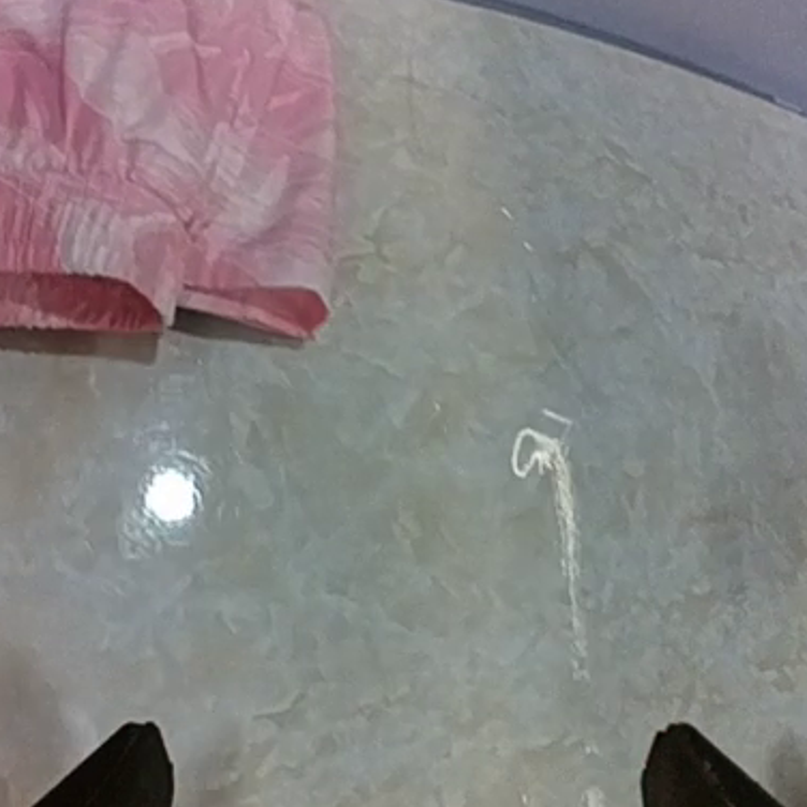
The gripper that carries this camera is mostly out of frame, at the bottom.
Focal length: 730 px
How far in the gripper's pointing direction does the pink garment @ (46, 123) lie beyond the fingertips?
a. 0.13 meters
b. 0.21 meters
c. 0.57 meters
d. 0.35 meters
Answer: b
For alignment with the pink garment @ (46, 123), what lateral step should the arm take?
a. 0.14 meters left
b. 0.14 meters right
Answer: a
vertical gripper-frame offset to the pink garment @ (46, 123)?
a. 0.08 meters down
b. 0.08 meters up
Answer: b
